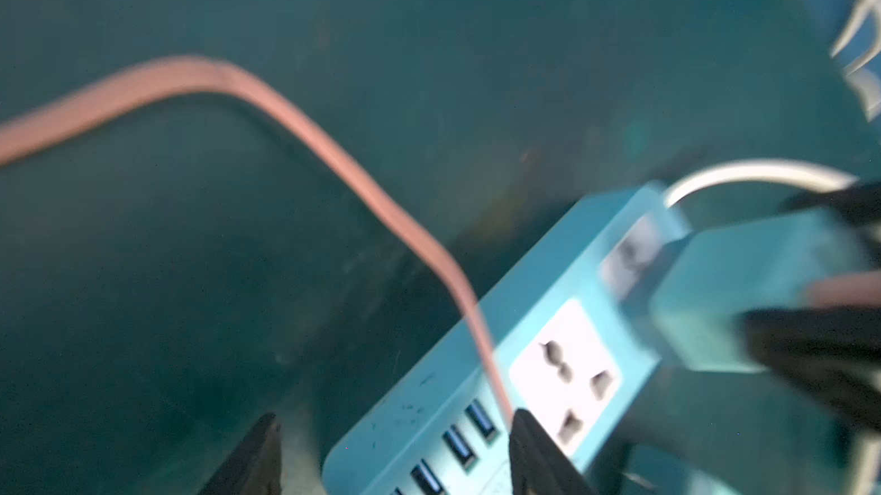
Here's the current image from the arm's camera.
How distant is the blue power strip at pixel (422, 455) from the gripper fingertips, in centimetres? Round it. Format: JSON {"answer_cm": 2}
